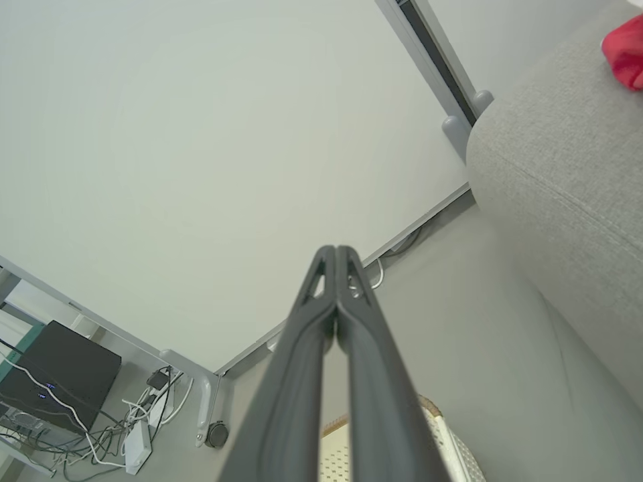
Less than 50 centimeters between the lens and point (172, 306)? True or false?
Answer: False
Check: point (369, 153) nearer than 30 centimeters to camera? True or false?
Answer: False
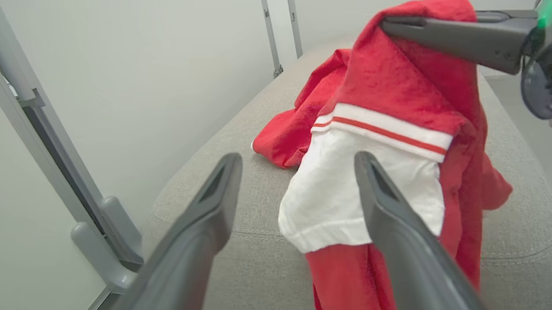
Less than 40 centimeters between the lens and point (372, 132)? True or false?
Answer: True
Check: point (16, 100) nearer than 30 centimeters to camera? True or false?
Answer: False
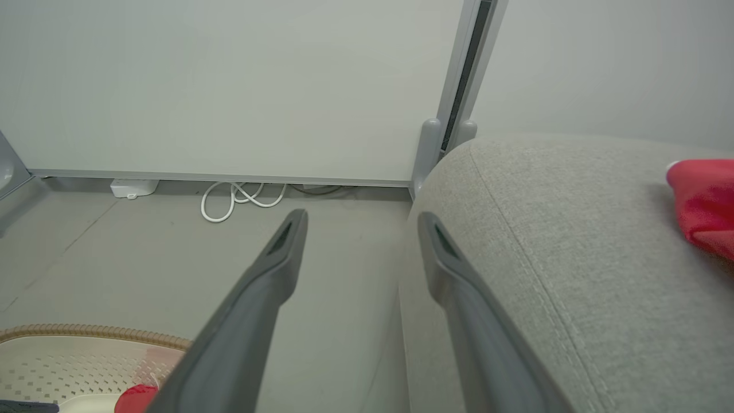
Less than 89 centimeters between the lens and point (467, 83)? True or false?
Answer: True
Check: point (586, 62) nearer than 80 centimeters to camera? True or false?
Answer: True
